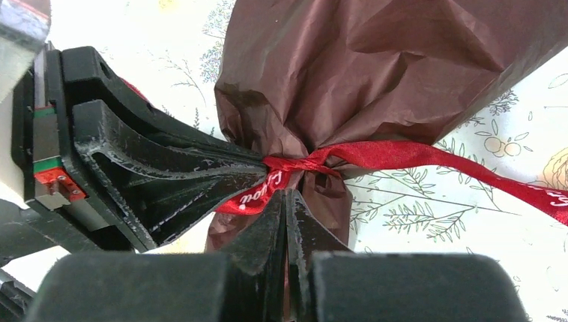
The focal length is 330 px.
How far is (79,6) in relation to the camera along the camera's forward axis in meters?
0.390

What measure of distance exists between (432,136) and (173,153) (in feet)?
0.450

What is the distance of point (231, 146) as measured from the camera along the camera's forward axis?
196 mm

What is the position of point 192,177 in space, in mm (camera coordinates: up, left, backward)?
(-8, 45, -162)

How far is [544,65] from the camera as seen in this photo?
18.5 centimetres

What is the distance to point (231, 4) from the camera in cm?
29.0

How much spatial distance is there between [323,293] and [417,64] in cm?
17.1

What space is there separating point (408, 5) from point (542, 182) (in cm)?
12.5

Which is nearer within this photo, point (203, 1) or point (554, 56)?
point (554, 56)

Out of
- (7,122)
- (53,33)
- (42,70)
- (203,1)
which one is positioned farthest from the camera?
(53,33)

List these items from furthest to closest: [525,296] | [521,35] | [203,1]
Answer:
[203,1], [525,296], [521,35]

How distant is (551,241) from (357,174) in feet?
0.365

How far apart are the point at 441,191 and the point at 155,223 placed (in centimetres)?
16.9

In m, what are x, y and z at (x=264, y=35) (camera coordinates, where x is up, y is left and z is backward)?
(0.076, 0.012, -0.195)

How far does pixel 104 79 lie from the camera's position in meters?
0.130

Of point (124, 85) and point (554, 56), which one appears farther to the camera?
point (554, 56)

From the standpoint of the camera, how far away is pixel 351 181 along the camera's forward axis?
0.739 ft

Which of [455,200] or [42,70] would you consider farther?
[455,200]

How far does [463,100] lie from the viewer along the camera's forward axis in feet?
0.540

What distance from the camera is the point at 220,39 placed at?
0.952 ft

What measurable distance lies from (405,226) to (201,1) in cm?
26.7

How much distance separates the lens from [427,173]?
0.205 metres

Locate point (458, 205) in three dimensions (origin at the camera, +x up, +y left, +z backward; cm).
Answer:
(-2.7, -10.7, -19.6)
